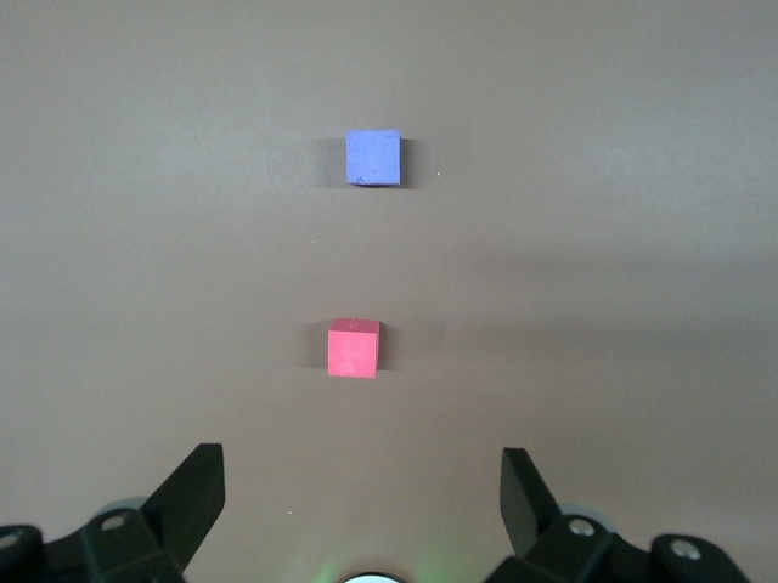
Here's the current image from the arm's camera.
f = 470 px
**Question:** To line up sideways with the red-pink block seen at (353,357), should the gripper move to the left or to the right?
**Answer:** left

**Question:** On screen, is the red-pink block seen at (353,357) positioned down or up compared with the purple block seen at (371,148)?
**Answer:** down

